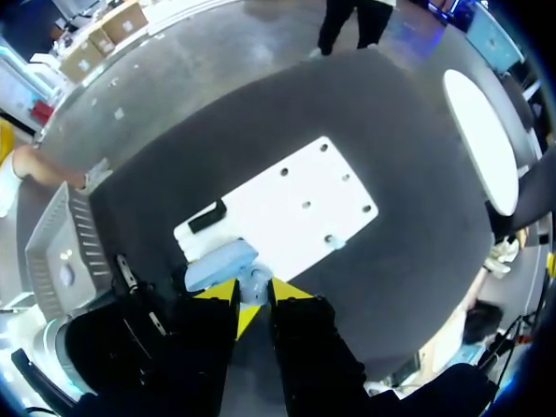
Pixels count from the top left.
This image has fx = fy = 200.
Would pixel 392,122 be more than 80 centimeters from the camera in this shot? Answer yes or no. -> no
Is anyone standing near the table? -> Yes, at the top.
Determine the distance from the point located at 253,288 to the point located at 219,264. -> 3.5 centimeters
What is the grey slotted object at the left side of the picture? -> A plastic basket
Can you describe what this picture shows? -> A wide-angle view from above a dark table shows a gripper with yellow-marked jaws over a white board with small holes, with a grey basket to the left and people nearby.
